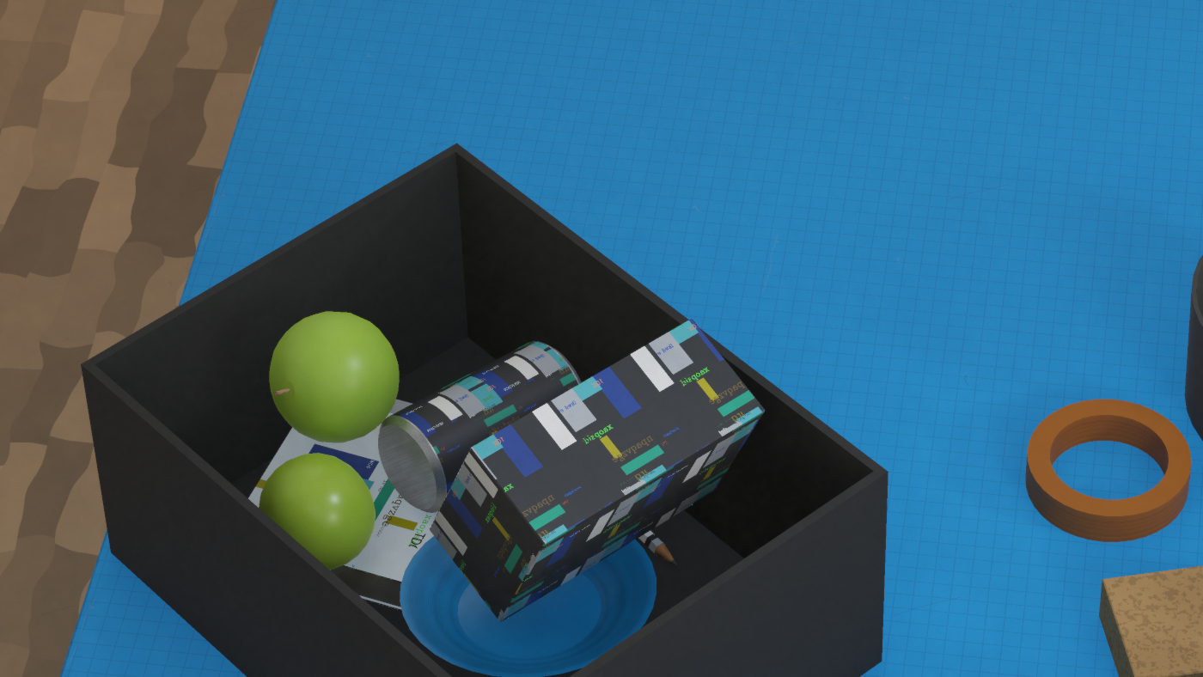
**How much more distant from the viewpoint is the surface at (105,336) than the can seen at (466,418)? Use m. Leave out the unit.**
1.26

**How much more distant from the viewpoint is the surface at (882,115) than the box seen at (595,469)? Use m. Leave out the unit.**
0.53

**How much more distant from the viewpoint is the surface at (21,283) than the surface at (370,527)? Use m. Leave out the unit.**
1.34

**What's the range from the camera to the surface at (901,89)? Use m. Leave out the unit.**
2.95

**Give me the range from the camera to the surface at (488,315). Use m. Leave out the unit.**
2.74

**Range to the surface at (120,384)? Use m. Leave out the unit.**
2.55

